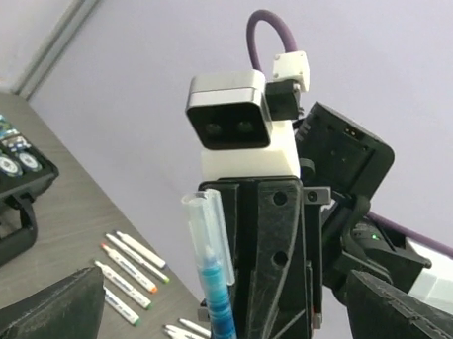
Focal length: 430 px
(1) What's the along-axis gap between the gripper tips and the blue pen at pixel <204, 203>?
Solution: The blue pen at pixel <204, 203>: 2.7 cm.
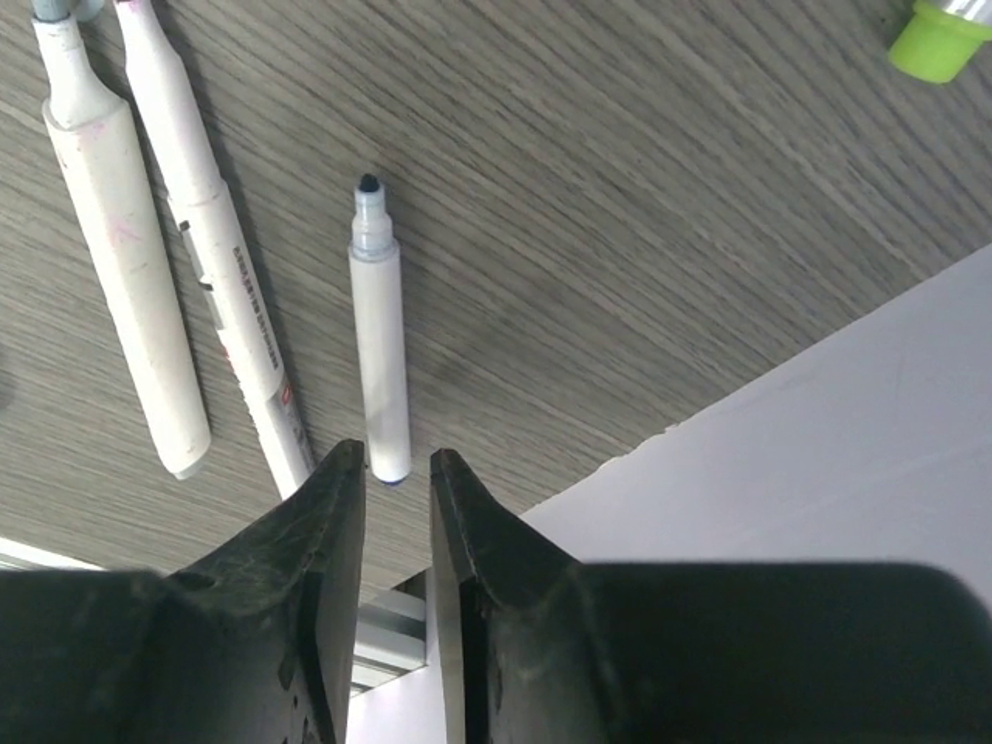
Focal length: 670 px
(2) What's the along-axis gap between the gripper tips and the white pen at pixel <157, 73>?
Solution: The white pen at pixel <157, 73>: 1.2 cm.
